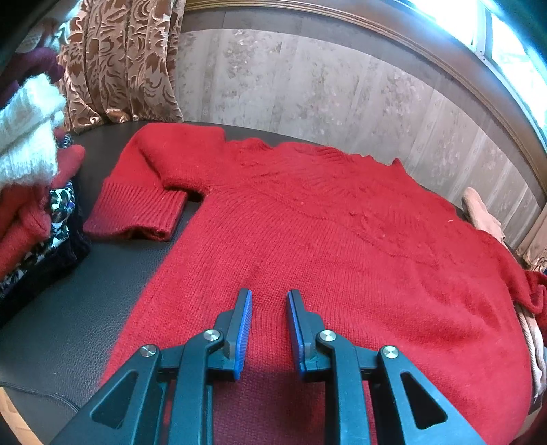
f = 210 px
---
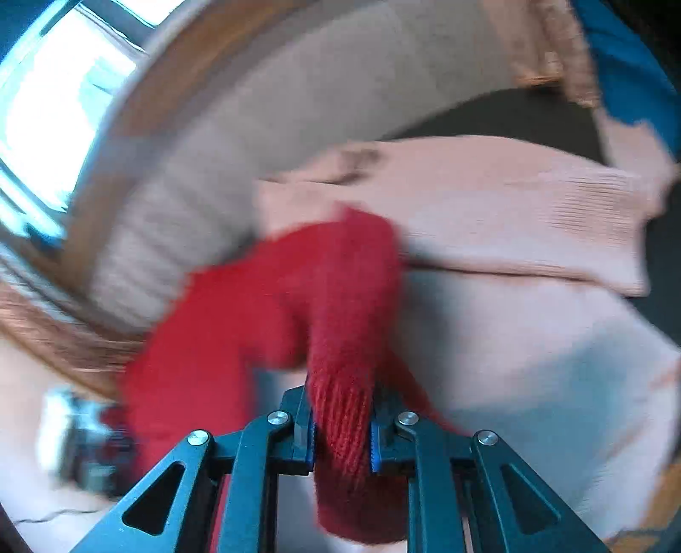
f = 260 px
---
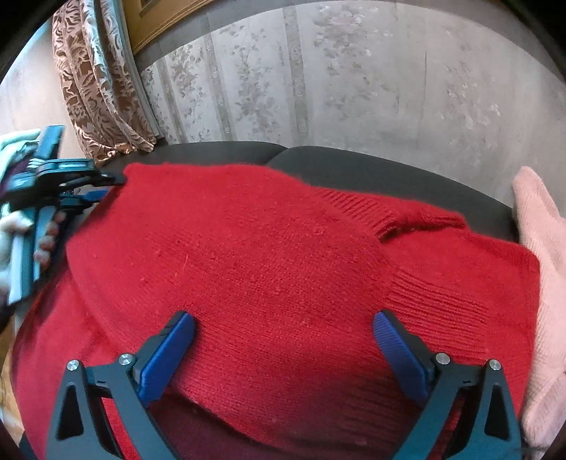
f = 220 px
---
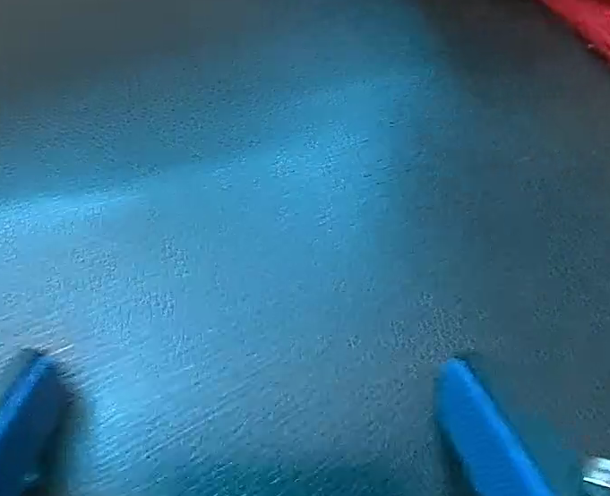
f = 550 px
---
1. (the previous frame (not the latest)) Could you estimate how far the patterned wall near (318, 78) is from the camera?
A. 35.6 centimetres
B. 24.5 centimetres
B
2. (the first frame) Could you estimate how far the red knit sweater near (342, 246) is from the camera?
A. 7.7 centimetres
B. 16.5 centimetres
B
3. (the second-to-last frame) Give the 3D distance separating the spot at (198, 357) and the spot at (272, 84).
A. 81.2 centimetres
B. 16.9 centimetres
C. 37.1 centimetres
C
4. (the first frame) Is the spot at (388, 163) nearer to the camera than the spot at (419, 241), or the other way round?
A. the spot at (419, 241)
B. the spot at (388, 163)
A
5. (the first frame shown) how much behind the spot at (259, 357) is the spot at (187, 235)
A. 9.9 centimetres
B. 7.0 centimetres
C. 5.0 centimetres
C
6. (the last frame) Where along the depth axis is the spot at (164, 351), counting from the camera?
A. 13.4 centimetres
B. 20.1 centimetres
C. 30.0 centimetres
A
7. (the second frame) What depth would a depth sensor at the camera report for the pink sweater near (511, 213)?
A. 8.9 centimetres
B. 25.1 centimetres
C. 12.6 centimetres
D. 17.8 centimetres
D
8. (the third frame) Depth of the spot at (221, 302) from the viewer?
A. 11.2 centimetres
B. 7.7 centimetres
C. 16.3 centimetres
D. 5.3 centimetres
A
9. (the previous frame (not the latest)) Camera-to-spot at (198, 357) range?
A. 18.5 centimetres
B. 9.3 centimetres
B
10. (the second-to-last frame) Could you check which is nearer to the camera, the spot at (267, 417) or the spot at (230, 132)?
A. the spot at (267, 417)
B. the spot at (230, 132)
A
